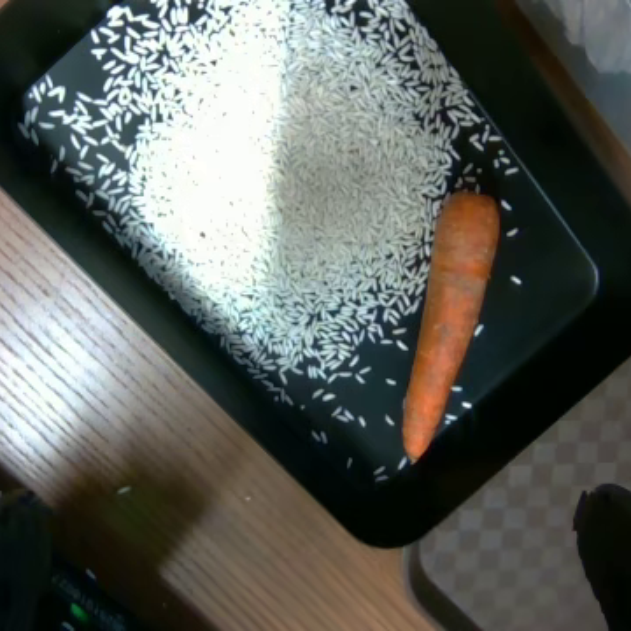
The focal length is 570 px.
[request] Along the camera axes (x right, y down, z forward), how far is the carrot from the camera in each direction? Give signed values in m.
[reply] [0.069, -0.035, 0.248]
